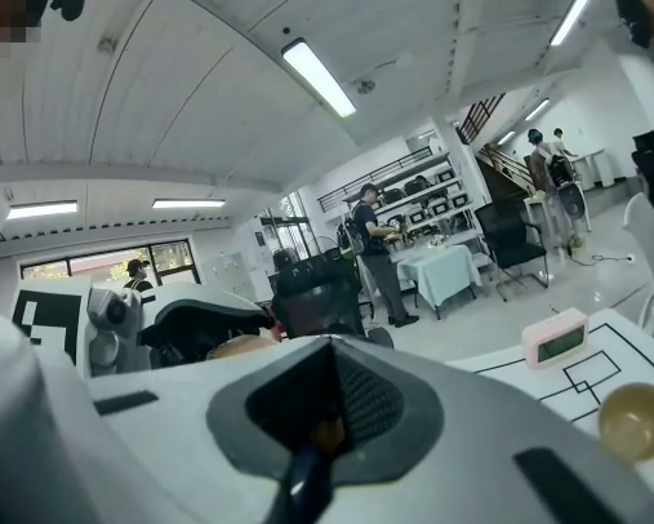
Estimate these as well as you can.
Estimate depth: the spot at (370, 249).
2.01 m

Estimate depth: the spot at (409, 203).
2.83 m

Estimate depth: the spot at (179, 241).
3.67 m

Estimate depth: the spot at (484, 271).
2.34 m

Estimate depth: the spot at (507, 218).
1.60 m

